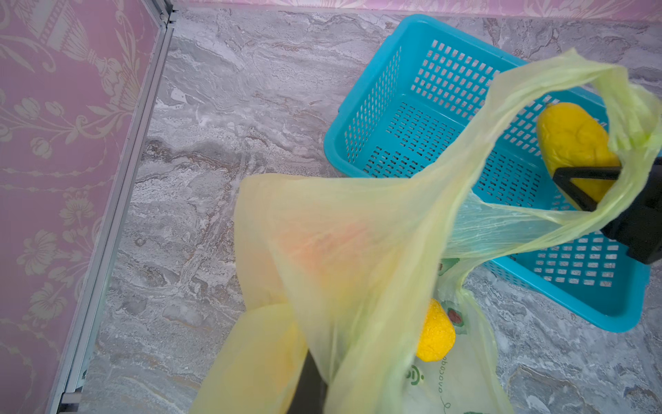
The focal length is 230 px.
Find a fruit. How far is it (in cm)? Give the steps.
Location: (435, 342)
Edge pixels: (431, 361), (445, 312)
Size in pixels = sqrt((445 - 431)**2 + (361 - 312)**2) = 51 px
Actual size ~ 5.7 cm
Distance from the camera = focal length * actual size / size in pixels = 230 * 5.7 / 51 = 25.7 cm
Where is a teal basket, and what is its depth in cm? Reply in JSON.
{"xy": [414, 98], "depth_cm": 41.1}
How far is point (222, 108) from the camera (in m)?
0.397
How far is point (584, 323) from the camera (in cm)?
31.7
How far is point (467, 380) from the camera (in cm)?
28.5
